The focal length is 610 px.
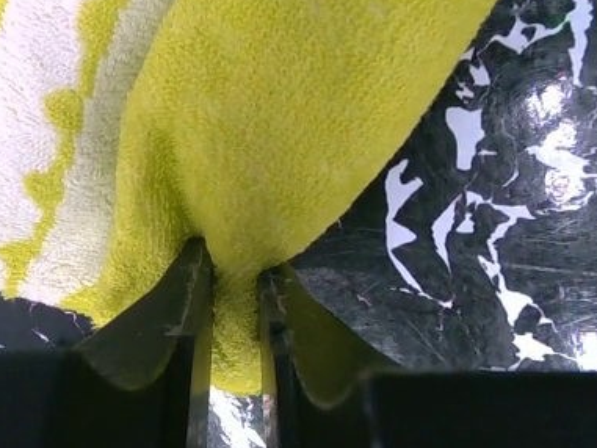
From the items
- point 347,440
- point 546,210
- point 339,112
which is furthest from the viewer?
point 546,210

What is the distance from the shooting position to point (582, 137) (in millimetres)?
128

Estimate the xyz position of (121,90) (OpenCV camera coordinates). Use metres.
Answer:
(-0.037, -0.028, 0.124)

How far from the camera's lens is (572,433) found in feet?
0.111

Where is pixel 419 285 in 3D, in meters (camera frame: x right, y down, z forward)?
(0.029, 0.015, 0.151)

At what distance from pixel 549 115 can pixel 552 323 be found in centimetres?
5.2

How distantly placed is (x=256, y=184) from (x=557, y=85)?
0.063 meters

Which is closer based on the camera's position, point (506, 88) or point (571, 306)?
point (506, 88)

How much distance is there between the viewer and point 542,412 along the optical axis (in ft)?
0.113

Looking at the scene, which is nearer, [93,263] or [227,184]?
[227,184]

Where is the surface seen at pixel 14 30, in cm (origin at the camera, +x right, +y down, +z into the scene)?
(-5.8, -4.0, 11.9)

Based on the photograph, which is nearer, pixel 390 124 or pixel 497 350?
pixel 390 124

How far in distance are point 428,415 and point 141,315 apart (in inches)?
2.81

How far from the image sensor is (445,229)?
0.143 meters

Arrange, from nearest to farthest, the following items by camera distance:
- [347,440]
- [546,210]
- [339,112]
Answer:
[347,440]
[339,112]
[546,210]

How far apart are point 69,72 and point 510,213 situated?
0.327 feet

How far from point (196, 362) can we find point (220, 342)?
1.87 inches

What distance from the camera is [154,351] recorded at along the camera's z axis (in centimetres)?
8.3

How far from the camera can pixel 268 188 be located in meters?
0.121

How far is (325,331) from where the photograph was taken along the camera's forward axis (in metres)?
0.095

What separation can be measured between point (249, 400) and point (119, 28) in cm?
11.0

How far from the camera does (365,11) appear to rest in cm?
10.5

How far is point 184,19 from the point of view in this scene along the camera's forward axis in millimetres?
110
